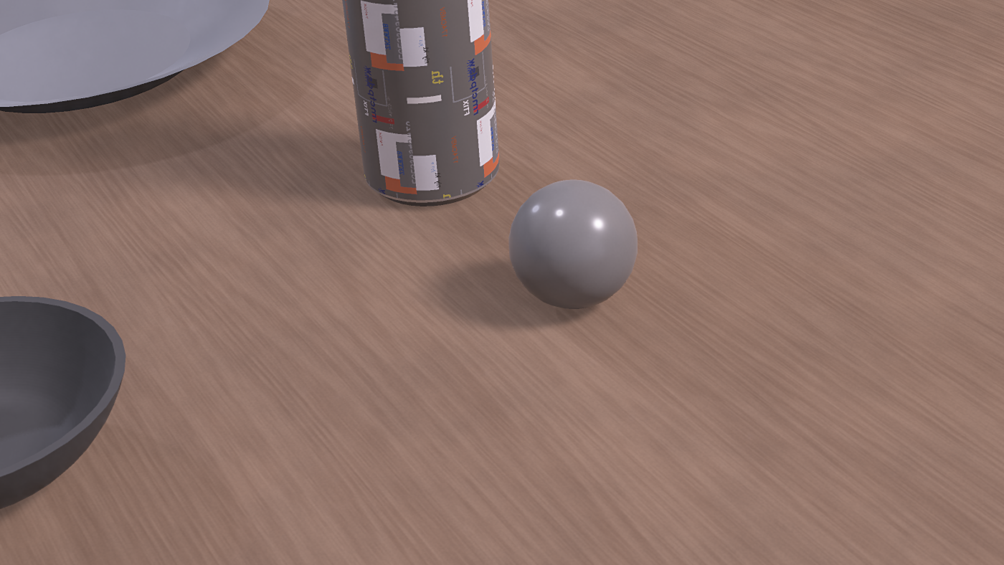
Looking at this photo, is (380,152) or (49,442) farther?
(380,152)

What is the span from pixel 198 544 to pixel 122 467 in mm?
45

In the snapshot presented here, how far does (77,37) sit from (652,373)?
0.385 m

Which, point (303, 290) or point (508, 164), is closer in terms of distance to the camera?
point (303, 290)

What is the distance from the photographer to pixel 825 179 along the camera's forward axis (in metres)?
0.552

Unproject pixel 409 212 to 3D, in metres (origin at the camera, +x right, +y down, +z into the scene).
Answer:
(-0.035, -0.026, 0.550)

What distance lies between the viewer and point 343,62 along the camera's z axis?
671 millimetres

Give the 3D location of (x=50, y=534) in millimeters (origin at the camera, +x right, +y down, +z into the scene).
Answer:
(-127, 71, 409)

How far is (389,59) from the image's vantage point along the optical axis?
1.697 feet

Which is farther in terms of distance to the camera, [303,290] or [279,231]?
[279,231]

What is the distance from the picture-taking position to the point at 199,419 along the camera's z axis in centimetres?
44.9

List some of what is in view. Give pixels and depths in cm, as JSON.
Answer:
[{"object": "ball", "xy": [573, 244], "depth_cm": 46.1}]

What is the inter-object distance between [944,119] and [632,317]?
18.9 cm

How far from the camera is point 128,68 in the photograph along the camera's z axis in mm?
670

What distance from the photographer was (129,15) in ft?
2.379

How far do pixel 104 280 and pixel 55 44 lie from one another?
223mm

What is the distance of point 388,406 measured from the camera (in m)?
0.449

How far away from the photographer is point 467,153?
542mm
